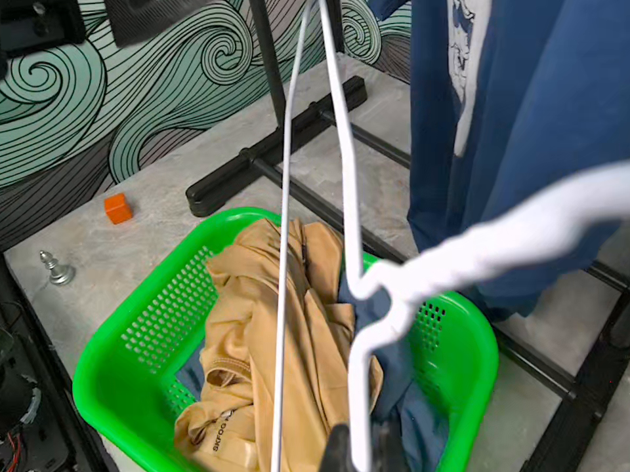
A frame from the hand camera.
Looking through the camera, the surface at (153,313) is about 53.3cm away.
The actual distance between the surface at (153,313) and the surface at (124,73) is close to 41.9cm.
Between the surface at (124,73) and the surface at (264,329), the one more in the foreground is the surface at (264,329).
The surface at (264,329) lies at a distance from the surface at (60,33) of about 30.5cm.
